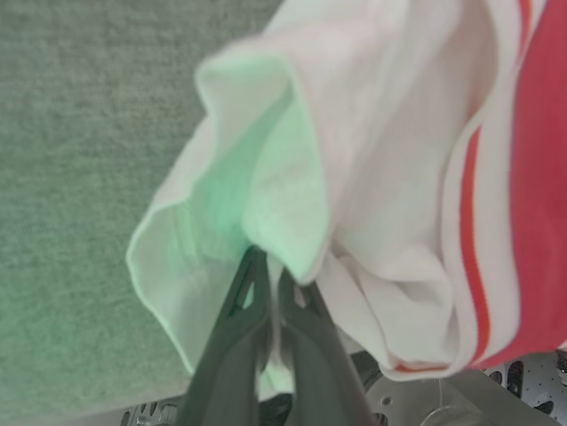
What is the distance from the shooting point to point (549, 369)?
40.2 centimetres

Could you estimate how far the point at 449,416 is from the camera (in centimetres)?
30.9

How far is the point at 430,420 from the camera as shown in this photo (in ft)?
1.038

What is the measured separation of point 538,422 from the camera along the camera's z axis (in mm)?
281

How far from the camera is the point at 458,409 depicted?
316mm

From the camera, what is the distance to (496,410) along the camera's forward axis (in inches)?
11.51

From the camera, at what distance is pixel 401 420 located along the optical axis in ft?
1.093

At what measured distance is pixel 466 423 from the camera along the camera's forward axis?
0.959 feet

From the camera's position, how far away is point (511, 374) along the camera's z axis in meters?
0.382
